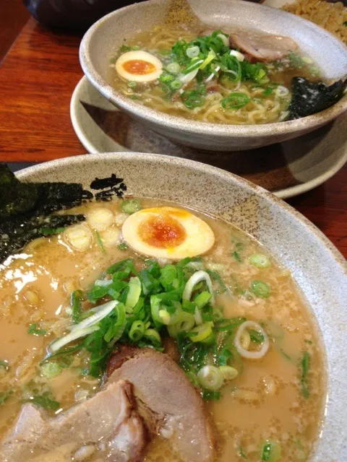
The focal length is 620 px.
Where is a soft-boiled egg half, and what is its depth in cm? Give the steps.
Position in the image: (168, 233)
Edges: (121, 228), (214, 238)
Apparent size = sqrt((214 - 121)**2 + (238 - 228)**2) = 94 px
True size ~ 5.4 cm
Depth = focal length * true size / apparent size = 620 * 5.4 / 94 = 35.6 cm
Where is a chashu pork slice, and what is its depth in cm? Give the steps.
Position in the image: (262, 45)
Edges: (229, 40), (296, 49)
Apparent size = sqrt((296 - 229)**2 + (49 - 40)**2) = 68 px
True size ~ 5.9 cm
Depth = focal length * true size / apparent size = 620 * 5.9 / 68 = 53.8 cm
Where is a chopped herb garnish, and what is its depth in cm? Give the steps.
Position in the image: (304, 374)
Edges: (305, 398), (306, 351)
Apparent size = sqrt((306 - 305)**2 + (398 - 351)**2) = 47 px
True size ~ 2.5 cm
Depth = focal length * true size / apparent size = 620 * 2.5 / 47 = 33.0 cm
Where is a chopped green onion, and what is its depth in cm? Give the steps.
Position in the image: (71, 337)
Edges: (50, 348), (97, 325)
Apparent size = sqrt((97 - 50)**2 + (348 - 325)**2) = 52 px
True size ~ 2.7 cm
Depth = focal length * true size / apparent size = 620 * 2.7 / 52 = 32.2 cm
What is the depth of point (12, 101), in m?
0.483
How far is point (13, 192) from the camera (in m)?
0.340
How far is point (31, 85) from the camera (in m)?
0.505
